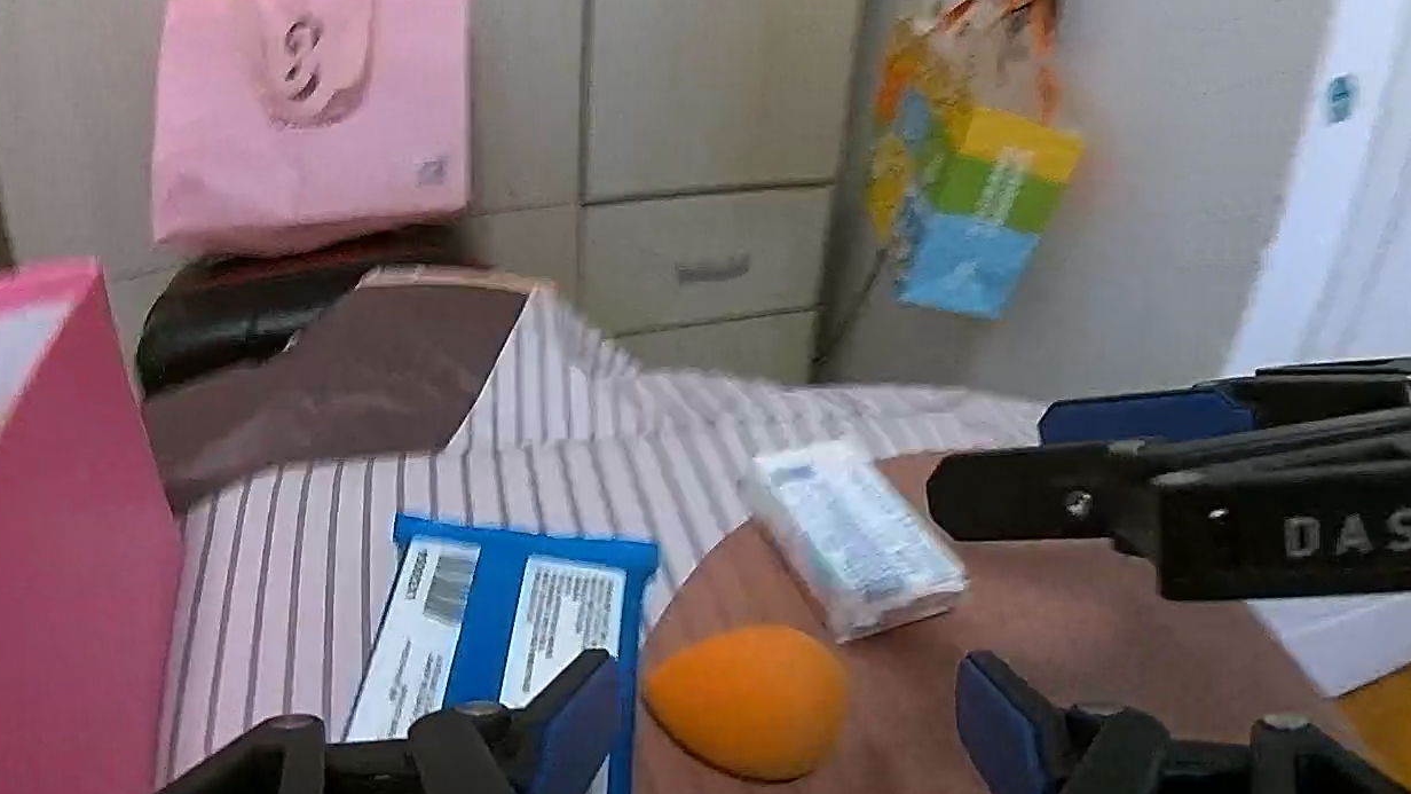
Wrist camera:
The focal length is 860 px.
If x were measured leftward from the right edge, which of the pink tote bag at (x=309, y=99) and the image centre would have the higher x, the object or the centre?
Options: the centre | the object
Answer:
the object
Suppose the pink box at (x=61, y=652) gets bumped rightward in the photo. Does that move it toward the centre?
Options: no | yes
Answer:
yes
